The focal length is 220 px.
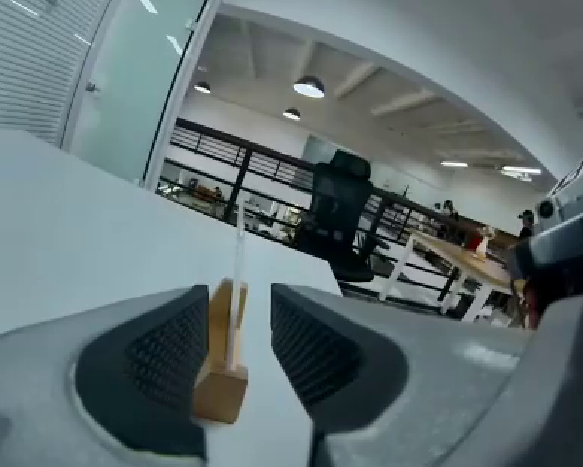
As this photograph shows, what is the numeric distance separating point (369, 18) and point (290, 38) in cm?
249.2

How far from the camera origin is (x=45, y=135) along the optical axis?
1.619 feet

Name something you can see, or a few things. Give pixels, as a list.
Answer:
- holder (218,364)

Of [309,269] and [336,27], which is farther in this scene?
[336,27]

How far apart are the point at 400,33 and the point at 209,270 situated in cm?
253.4

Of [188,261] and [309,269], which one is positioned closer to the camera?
[188,261]

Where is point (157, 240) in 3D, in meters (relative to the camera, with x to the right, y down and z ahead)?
(-0.204, 0.020, 0.313)

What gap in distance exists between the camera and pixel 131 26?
2.159ft

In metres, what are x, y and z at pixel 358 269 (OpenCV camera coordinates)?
(0.441, 0.242, 1.533)

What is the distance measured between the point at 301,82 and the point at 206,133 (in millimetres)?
2051

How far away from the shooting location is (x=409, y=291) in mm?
2623

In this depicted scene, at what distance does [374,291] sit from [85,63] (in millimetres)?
2757

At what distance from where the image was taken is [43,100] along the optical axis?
1.354 ft

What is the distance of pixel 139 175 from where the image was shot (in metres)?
1.508

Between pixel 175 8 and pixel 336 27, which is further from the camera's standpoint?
pixel 336 27

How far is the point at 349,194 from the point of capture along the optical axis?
181.7cm

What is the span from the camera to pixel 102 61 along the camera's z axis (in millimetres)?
621

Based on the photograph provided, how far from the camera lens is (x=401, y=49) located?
1594 mm
